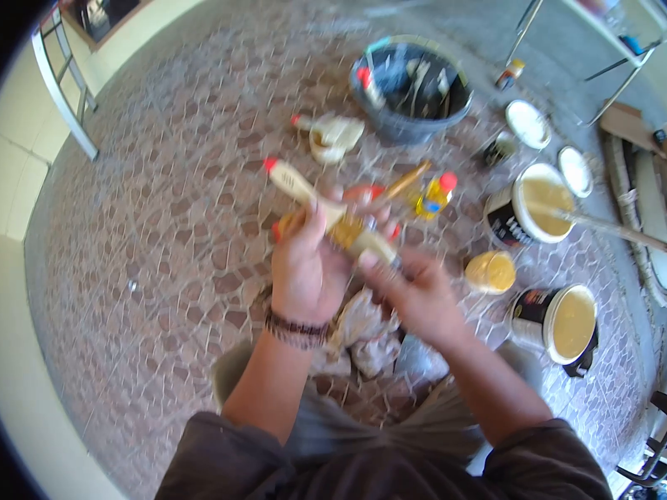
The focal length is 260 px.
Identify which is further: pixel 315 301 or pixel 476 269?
pixel 476 269

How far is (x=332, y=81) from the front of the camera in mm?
701

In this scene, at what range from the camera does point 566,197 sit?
16.61 inches

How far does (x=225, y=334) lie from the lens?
0.626 meters

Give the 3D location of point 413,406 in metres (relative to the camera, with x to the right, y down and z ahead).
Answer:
(0.198, 0.408, 0.553)

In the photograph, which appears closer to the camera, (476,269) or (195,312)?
(476,269)

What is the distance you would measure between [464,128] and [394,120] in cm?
32.2

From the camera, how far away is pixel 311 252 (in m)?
0.221

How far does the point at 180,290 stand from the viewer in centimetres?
65.3

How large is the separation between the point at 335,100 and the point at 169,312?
0.814 meters

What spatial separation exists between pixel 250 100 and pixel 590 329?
120.0 cm

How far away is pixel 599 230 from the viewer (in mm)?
529

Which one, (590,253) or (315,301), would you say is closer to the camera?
(315,301)

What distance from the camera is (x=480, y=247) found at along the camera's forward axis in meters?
0.576

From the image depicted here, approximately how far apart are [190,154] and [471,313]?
3.209 feet

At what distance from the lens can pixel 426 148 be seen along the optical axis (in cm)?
64.1

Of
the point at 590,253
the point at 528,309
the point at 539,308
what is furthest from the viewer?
the point at 590,253

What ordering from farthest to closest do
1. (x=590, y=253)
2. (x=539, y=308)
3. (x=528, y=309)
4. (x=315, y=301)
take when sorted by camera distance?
1. (x=590, y=253)
2. (x=528, y=309)
3. (x=539, y=308)
4. (x=315, y=301)

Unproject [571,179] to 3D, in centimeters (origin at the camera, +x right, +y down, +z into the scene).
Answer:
(76.3, -24.0, 53.8)

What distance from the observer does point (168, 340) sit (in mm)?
636

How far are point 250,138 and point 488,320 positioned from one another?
33.49 inches

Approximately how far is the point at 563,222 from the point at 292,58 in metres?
1.040

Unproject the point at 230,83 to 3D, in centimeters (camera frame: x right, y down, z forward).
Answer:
(-40.3, -62.1, 75.7)
